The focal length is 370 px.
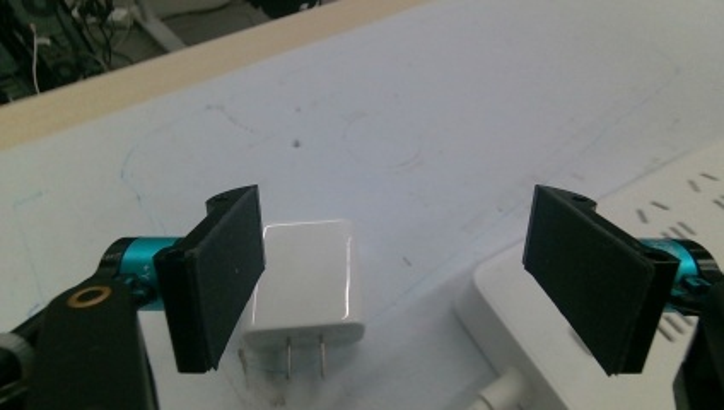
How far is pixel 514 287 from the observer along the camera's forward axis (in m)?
0.15

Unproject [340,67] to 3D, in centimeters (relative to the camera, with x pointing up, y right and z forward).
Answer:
(10.5, -1.7, 28.4)

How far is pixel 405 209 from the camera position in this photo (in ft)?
0.67

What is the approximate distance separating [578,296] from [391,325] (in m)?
0.10

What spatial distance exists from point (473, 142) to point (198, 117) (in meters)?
0.18

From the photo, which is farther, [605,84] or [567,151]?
[605,84]

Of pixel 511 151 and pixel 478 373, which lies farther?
pixel 511 151

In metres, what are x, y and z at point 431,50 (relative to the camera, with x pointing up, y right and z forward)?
(0.127, 0.057, 0.305)

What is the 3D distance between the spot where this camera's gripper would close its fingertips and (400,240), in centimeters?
8.1

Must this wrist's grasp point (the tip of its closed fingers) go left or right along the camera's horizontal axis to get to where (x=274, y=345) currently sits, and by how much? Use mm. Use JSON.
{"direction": "left", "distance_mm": 44}

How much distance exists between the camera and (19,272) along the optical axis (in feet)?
0.56

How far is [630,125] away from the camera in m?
0.26

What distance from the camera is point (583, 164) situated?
23.4 centimetres

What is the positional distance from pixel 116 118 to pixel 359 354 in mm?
213

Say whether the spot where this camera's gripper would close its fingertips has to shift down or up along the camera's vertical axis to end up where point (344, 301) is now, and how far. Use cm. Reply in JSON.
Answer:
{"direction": "down", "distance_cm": 3.0}

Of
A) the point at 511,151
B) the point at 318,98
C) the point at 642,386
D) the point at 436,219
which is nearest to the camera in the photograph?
the point at 642,386

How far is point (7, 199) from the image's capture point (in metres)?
0.20

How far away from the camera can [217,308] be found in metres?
0.08

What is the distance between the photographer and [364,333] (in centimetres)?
14.7

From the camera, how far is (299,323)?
13.7cm

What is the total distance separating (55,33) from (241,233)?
59.09 inches

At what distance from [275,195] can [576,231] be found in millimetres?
156

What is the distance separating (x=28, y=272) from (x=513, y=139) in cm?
27.6

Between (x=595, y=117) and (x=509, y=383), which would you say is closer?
(x=509, y=383)

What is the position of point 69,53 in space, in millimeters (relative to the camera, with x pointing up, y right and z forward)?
(492, -953, 1196)

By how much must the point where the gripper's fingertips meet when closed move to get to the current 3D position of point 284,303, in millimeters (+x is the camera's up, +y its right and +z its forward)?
(-30, -39, 27)

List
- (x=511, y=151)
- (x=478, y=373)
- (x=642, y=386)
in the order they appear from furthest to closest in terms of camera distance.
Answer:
(x=511, y=151), (x=478, y=373), (x=642, y=386)
